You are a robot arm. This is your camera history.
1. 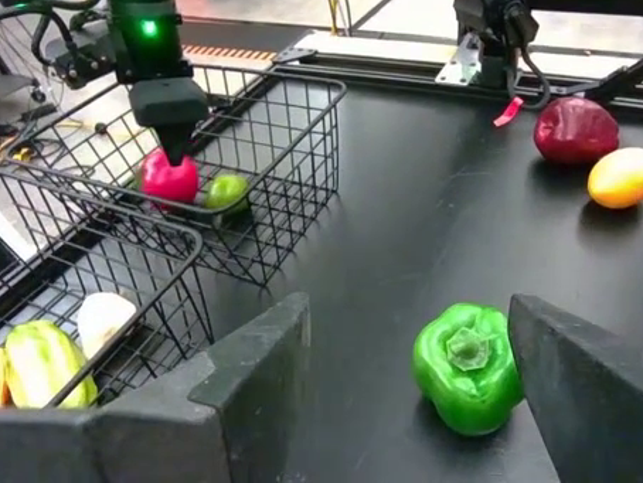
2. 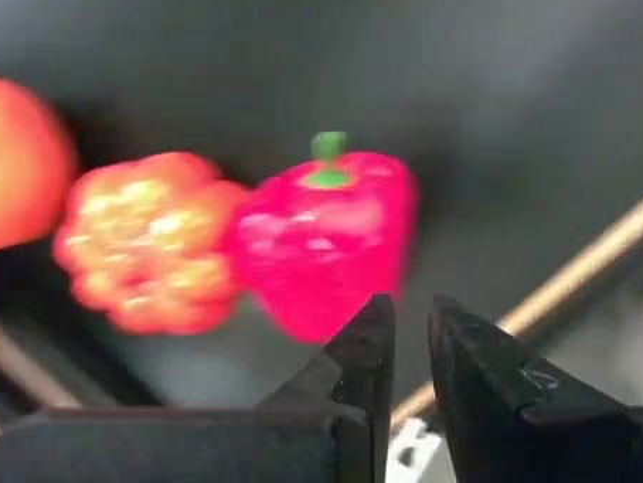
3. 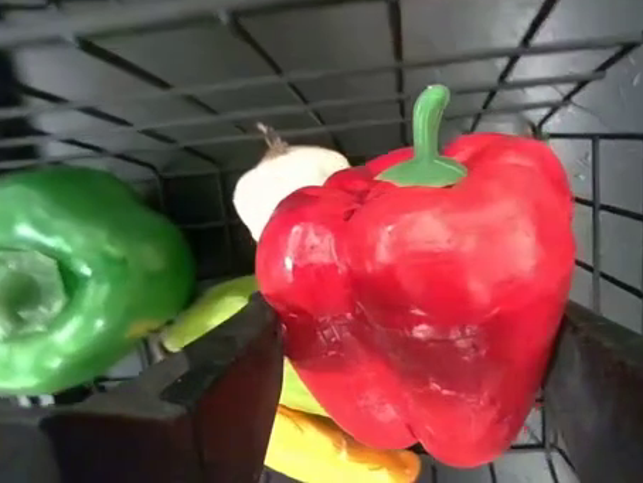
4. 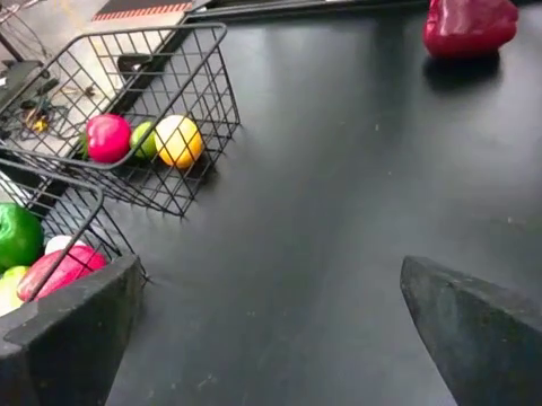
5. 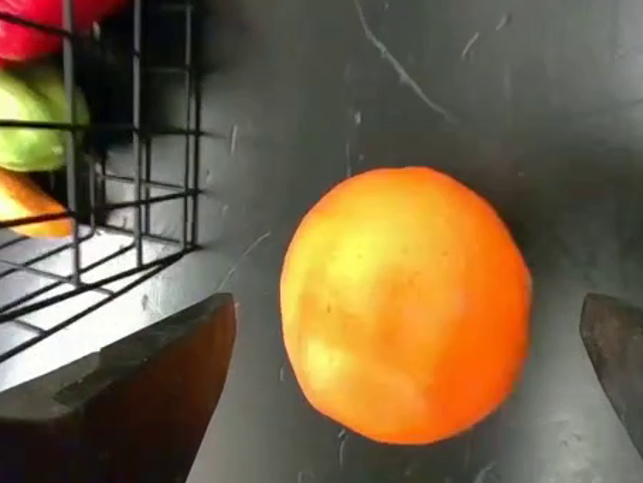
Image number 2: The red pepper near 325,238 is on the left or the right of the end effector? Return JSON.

{"answer": "left"}

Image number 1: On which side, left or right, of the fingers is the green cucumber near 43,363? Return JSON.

{"answer": "left"}

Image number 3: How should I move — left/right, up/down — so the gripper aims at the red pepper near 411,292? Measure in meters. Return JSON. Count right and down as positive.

{"right_m": -0.003, "down_m": -0.018}

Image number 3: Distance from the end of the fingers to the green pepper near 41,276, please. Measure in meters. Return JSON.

{"answer_m": 0.117}

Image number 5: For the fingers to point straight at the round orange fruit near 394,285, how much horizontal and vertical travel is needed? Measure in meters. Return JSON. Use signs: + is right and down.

{"right_m": -0.005, "down_m": -0.010}

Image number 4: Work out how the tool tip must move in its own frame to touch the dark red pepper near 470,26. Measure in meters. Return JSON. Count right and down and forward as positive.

{"right_m": 0.226, "down_m": -0.103, "forward_m": 0.320}

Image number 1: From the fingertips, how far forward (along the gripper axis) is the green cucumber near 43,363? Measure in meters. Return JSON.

{"answer_m": 0.198}

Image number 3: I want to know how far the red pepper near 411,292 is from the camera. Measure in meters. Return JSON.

{"answer_m": 0.080}

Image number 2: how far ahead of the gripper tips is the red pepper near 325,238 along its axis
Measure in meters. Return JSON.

{"answer_m": 0.056}

